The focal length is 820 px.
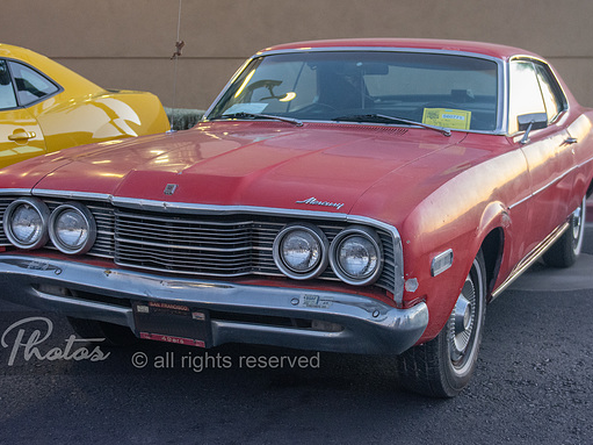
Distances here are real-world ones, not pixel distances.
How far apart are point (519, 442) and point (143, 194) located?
5.60 ft

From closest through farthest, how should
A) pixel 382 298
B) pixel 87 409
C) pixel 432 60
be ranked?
pixel 382 298 < pixel 87 409 < pixel 432 60

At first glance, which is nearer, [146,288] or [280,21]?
[146,288]

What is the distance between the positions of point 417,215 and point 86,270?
1299 mm

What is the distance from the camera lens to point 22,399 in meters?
3.46

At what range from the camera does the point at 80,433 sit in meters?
3.13

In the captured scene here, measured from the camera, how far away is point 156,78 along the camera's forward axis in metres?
13.1

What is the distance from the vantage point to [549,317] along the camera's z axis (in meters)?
4.74

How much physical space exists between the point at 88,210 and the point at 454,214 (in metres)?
1.42

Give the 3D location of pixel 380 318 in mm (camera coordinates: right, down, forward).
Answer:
(284, 327, 2780)

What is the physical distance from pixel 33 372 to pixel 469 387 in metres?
1.99

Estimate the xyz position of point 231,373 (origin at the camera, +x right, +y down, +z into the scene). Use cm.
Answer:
(-30, 69, 376)

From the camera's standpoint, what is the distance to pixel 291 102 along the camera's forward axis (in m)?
4.43

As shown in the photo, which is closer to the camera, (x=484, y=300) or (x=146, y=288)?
(x=146, y=288)

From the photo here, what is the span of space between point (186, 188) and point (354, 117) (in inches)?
55.4

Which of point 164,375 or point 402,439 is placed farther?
point 164,375

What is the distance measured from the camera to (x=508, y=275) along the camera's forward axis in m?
4.02

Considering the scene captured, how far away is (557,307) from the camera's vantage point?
4958 mm

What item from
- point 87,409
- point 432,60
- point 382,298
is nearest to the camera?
point 382,298

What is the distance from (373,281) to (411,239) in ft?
0.68

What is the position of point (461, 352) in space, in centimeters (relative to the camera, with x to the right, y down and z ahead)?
(72, 57, 357)

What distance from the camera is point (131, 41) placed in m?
13.0

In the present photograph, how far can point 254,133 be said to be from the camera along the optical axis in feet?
13.3
